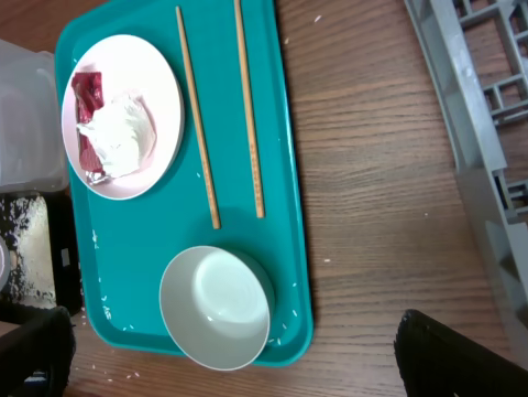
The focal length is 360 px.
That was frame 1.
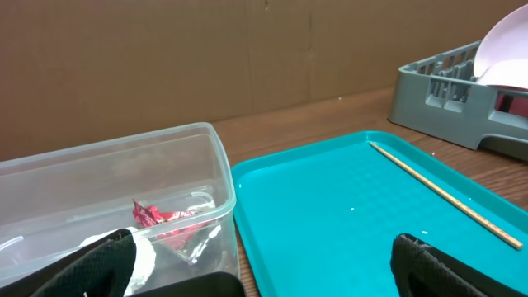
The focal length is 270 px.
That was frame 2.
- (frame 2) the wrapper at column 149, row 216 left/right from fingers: Left 146mm
